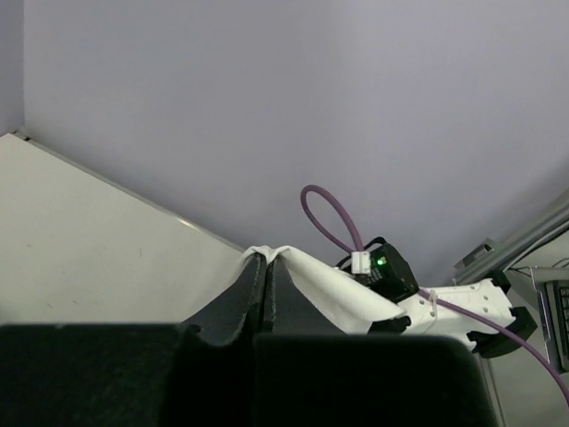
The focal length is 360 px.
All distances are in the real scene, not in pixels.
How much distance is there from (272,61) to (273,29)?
0.165ft

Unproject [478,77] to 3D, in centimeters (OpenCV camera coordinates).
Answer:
(30.3, -21.3, 56.4)

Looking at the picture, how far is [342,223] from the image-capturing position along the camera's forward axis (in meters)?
0.791

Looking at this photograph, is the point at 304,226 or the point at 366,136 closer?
the point at 366,136

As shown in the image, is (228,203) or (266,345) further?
(228,203)

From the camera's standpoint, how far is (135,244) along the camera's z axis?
2.335 ft

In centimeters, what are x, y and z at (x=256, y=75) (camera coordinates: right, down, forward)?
(-4.9, -24.0, 62.9)

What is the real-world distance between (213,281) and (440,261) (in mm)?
500

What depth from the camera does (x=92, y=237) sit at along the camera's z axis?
67.8 centimetres

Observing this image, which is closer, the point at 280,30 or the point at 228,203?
the point at 280,30

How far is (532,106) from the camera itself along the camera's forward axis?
22.71 inches

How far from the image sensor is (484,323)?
1.532ft

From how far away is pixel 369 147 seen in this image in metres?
0.671

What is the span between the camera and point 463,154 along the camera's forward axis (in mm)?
646

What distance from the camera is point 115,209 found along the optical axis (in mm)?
744

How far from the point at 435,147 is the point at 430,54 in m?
0.164

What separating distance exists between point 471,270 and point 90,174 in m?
0.851

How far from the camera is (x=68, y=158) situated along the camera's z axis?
0.816 m

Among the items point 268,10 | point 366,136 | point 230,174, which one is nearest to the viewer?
point 268,10

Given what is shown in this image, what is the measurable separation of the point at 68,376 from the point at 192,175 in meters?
0.783

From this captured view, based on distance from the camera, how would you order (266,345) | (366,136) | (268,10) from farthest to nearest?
(366,136) → (268,10) → (266,345)

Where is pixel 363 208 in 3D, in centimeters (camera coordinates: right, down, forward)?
(16.5, -1.0, 75.6)

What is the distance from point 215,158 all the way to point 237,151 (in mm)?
54
